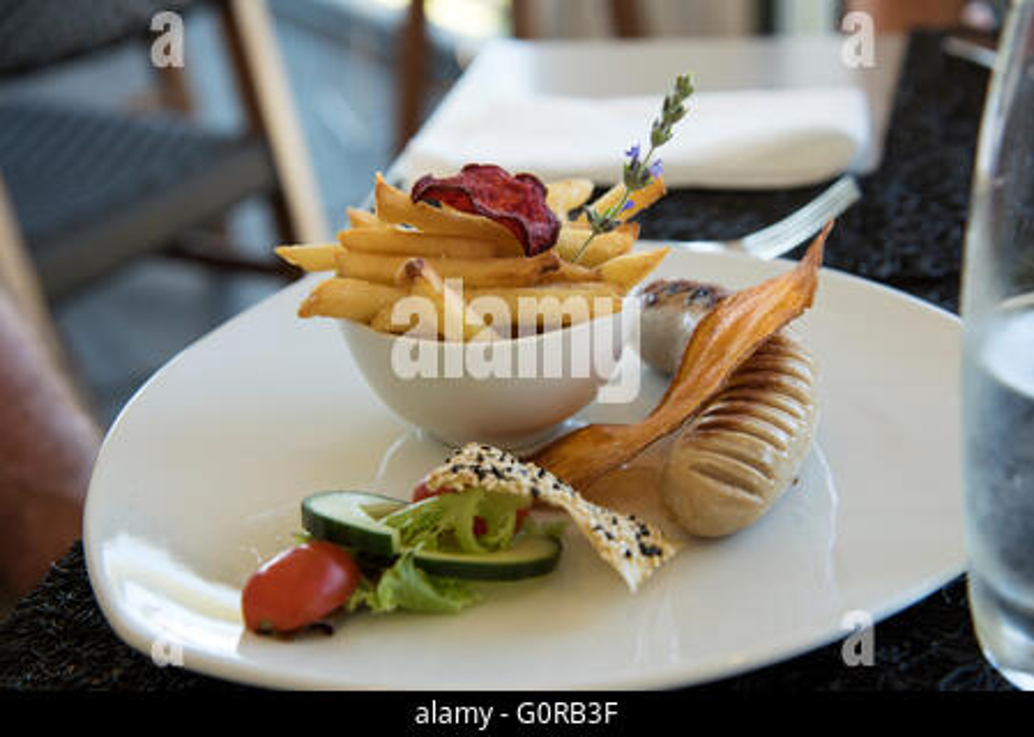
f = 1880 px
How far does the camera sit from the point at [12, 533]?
about 89.5 cm
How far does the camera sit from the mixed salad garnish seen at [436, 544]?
about 57.0 cm
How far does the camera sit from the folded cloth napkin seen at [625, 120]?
about 97.1 cm
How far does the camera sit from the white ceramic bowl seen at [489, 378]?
about 63.8 cm
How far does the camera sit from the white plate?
about 55.3 cm
